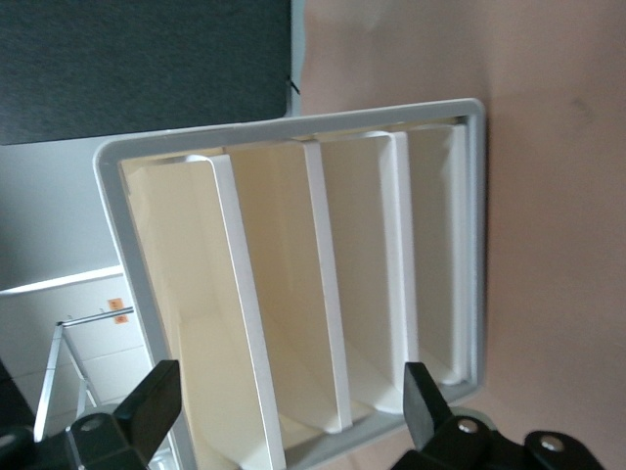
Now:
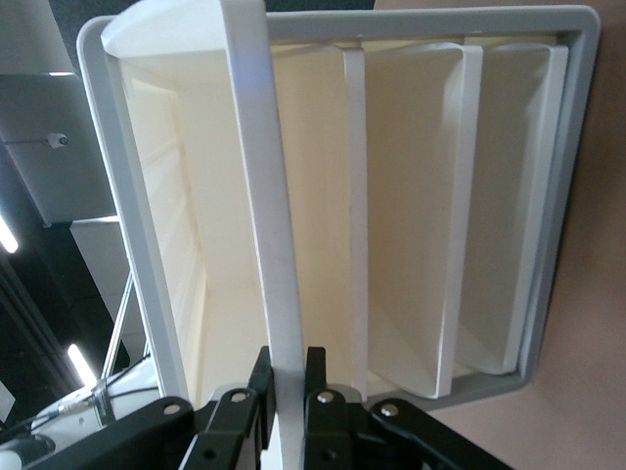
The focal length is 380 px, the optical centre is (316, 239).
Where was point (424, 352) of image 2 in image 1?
[394, 376]
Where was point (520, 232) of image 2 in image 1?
[453, 263]
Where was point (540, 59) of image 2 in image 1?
[446, 134]
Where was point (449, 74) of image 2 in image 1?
[383, 152]
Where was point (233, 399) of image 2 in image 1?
on the gripper
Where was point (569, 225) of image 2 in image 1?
[488, 254]
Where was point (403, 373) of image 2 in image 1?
[379, 398]
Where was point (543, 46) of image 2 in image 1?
[447, 126]
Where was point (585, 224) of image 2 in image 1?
[499, 252]
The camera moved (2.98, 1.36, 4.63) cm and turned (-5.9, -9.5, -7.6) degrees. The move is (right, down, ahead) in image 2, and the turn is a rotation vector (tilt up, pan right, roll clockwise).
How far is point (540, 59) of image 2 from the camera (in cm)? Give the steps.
Match in image 1: (446, 134)
Lens distortion: small
With the camera's turn undone = (446, 134) rotated by (5.9, 9.5, 7.6) degrees = (545, 105)
Disparity in y = 105 - 59 = 46 px
Pixels from centre = 105 - 239 = -134 px
Depth = (focal length × move down - pixels from centre × move ahead) / disparity = (380 × 1.36 - (-134) × 4.63) / 46 = (516.8 - (-620.42)) / 46 = 1137.22 / 46 = 24.7 cm
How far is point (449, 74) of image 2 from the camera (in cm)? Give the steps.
Match in image 1: (383, 152)
Lens distortion: small
With the camera's turn undone = (383, 152) rotated by (5.9, 9.5, 7.6) degrees = (468, 119)
Disparity in y = 119 - 74 = 45 px
Pixels from centre = 119 - 239 = -120 px
Depth = (focal length × move down - pixels from centre × move ahead) / disparity = (380 × 1.36 - (-120) × 4.63) / 45 = (516.8 - (-555.6)) / 45 = 1072.4 / 45 = 23.8 cm
